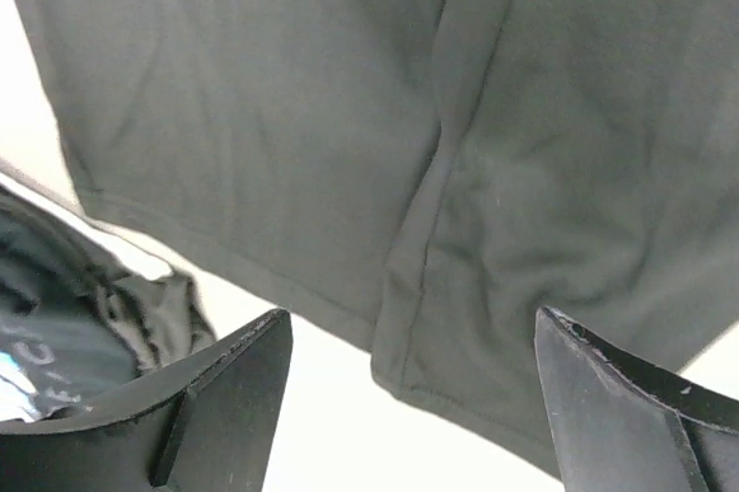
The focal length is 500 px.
Report fingertip-to-black cloth at (420, 148) range. In centimeters, please. -> About 7.1 cm straight-line.
